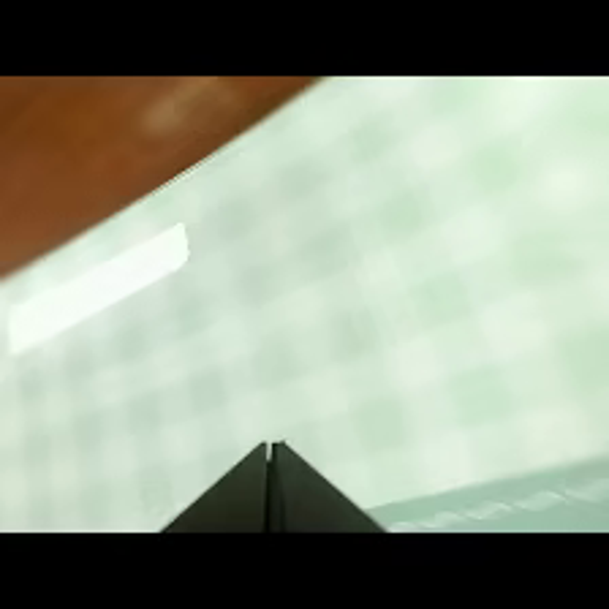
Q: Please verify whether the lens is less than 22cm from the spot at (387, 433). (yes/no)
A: no
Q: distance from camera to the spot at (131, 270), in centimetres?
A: around 64.9cm
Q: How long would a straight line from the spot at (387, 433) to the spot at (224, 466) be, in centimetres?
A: around 15.4cm
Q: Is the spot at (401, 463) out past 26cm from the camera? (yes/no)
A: yes
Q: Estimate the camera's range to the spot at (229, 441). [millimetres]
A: around 557mm
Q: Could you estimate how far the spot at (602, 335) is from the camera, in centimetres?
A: around 42.4cm
